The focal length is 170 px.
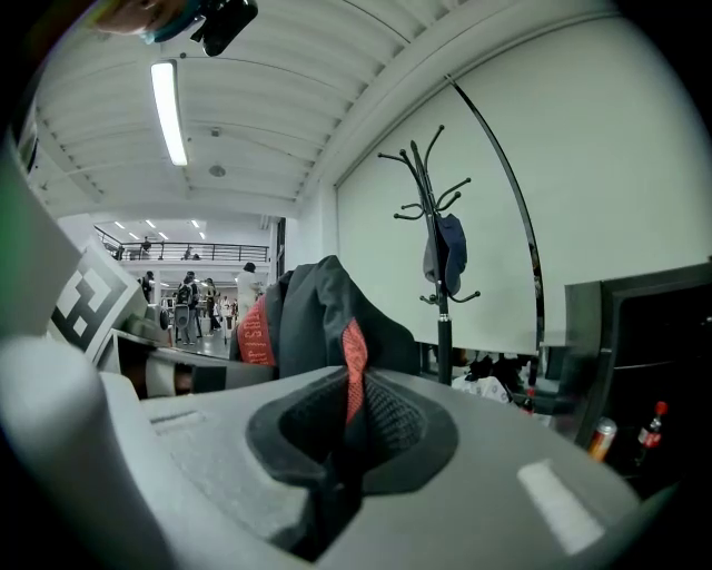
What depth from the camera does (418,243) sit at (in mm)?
1077

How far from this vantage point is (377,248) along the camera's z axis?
1.433m

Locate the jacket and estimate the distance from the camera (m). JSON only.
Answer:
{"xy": [313, 317], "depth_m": 0.127}

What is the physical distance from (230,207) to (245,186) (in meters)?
0.457

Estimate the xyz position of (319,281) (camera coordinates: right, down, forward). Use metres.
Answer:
(-0.031, -0.002, 0.136)

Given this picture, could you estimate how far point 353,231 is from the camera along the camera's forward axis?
176.6 centimetres

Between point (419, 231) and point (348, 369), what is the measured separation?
3.707 feet

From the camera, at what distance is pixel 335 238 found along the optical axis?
2.013 meters

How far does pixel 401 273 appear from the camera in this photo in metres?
1.213

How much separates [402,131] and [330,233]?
131.6 cm

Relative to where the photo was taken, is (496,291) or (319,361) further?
(496,291)

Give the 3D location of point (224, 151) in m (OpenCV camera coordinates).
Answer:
(-1.664, -1.637, 1.438)

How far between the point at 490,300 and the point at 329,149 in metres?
2.115

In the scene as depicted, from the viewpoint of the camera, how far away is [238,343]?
132mm

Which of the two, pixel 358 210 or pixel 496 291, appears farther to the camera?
pixel 358 210

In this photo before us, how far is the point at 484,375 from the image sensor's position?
2.647ft

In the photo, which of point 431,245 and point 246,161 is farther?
point 246,161

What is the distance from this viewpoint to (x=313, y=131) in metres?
1.511
